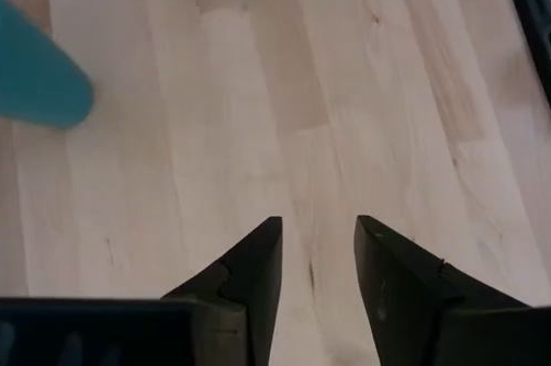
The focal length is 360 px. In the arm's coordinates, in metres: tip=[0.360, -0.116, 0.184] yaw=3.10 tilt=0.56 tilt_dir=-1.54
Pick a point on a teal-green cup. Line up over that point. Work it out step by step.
Teal-green cup: pixel (6, 75)
Spot straight below the gripper: (310, 244)
Gap right in the image ≈ -0.185 m
Gap up in the image ≈ 0.099 m
Image right, in the arm's axes = (cos(yaw), sin(yaw)) = (cos(3.10), sin(3.10)) = (-0.999, 0.042)
Image up, in the arm's axes = (-sin(yaw), cos(yaw)) = (-0.042, -0.999)
Move = gap right × image right + gap up × image up = -0.185 × (-0.999, 0.042) + 0.099 × (-0.042, -0.999) = (0.181, -0.107) m
Target = tip + move = (0.360, -0.116) + (0.181, -0.107) = (0.541, -0.223) m
Length of the move = √(0.181² + (-0.107)²) = 0.210 m
Already lined up (within 0.02 m)? 0.210 ≥ 0.02, so no
